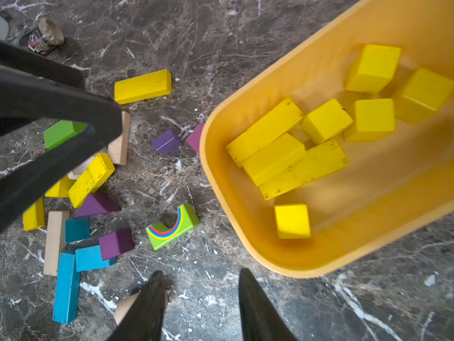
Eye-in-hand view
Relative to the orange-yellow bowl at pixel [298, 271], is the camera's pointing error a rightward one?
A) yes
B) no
B)

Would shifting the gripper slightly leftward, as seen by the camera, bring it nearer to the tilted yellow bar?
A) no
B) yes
B)

